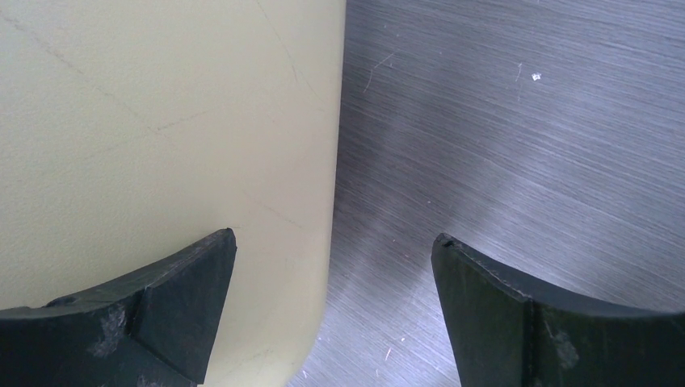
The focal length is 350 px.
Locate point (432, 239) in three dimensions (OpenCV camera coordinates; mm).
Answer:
(101, 45, 376)

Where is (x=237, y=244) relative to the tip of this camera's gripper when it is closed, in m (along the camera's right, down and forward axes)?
(-0.043, 0.003, 0.010)

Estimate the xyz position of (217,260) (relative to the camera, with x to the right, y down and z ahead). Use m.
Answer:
(-0.045, 0.023, 0.130)

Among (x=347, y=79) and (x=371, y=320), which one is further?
(x=347, y=79)

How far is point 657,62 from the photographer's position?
0.998ft

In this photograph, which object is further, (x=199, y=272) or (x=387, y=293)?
(x=387, y=293)

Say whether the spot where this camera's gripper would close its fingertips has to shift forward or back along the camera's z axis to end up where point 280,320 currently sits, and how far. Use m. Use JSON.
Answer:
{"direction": "forward", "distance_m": 0.052}

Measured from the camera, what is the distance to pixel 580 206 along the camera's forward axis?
1.055 feet

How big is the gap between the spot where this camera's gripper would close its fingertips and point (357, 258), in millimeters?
267

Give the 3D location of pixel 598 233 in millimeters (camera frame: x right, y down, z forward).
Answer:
(236, 32, 314)

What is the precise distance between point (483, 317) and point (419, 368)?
0.317 m

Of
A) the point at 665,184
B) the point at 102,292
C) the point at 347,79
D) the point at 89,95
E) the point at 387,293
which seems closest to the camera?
the point at 102,292

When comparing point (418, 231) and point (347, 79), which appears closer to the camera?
point (418, 231)

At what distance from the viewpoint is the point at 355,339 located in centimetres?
40.5

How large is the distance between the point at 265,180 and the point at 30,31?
0.095 metres

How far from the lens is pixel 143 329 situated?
80mm

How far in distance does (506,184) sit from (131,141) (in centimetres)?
33.4

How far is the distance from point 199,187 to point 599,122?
353mm

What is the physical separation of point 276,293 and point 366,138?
0.263 metres

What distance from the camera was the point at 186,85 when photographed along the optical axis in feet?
0.405

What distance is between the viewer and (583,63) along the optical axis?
32.7 cm

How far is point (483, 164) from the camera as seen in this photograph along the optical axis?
1.177ft

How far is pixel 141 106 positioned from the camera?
0.113 metres

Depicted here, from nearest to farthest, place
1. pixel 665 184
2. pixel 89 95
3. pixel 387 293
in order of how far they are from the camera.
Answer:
pixel 89 95
pixel 665 184
pixel 387 293

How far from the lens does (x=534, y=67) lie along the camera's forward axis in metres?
0.344

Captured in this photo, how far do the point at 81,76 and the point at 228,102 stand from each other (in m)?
0.050

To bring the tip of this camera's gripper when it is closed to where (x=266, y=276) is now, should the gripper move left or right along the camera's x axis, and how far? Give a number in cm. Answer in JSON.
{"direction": "left", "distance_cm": 3.5}
